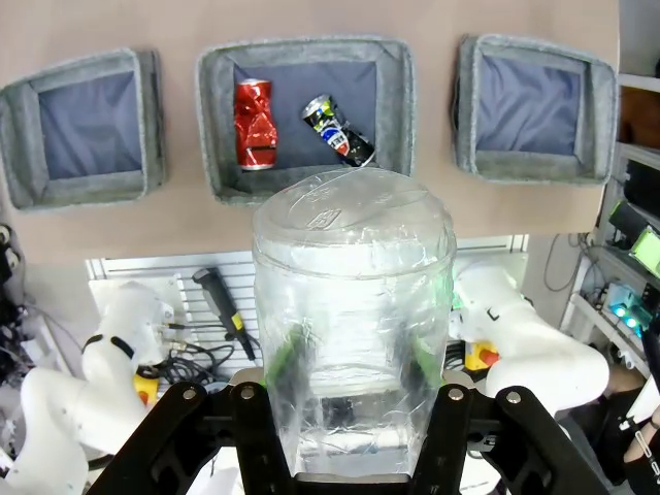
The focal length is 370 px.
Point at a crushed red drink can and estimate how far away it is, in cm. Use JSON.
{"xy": [255, 124], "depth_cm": 48.9}
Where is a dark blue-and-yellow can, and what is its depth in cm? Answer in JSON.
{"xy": [335, 128], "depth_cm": 50.1}
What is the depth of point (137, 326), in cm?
69.8
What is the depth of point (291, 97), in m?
0.512
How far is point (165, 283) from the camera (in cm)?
78.4
